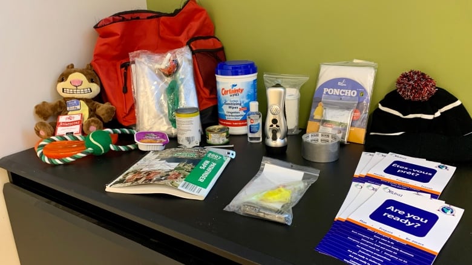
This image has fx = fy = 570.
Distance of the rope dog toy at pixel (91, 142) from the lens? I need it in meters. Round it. 1.3 metres
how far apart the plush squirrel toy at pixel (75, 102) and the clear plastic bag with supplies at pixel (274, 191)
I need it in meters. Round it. 0.6 metres
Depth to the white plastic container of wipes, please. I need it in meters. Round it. 1.4 metres
